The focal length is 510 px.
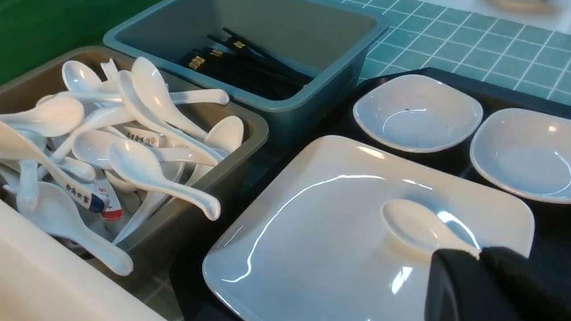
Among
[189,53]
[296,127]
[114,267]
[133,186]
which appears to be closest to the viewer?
[114,267]

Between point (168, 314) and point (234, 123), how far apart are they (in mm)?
185

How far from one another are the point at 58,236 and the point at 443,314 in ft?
1.26

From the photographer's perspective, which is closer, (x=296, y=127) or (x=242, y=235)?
(x=242, y=235)

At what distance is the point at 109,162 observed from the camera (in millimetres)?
479

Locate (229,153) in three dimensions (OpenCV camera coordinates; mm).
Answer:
(-55, -7, 498)

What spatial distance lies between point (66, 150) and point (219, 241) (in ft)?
0.55

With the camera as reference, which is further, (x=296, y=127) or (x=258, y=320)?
(x=296, y=127)

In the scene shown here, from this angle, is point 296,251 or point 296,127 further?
point 296,127

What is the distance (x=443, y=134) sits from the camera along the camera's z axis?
22.93 inches

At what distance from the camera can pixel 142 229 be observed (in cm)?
40.3

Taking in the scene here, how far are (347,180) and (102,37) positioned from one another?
1.239ft

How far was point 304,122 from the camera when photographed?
1.850ft

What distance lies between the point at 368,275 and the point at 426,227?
7.0cm

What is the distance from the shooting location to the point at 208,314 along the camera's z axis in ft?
1.37

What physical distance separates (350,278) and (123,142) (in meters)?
0.25

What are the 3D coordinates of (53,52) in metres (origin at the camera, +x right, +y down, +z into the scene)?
(-0.281, -0.132, 0.619)

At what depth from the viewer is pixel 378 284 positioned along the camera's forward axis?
44.8 centimetres

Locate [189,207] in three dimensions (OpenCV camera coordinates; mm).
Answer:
(-79, 39, 424)

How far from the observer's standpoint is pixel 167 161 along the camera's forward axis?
490 millimetres

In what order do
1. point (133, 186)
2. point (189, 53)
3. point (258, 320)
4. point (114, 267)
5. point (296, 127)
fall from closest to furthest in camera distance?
point (114, 267)
point (258, 320)
point (133, 186)
point (296, 127)
point (189, 53)

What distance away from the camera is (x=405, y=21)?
0.82 meters

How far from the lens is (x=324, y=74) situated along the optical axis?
55.3 cm
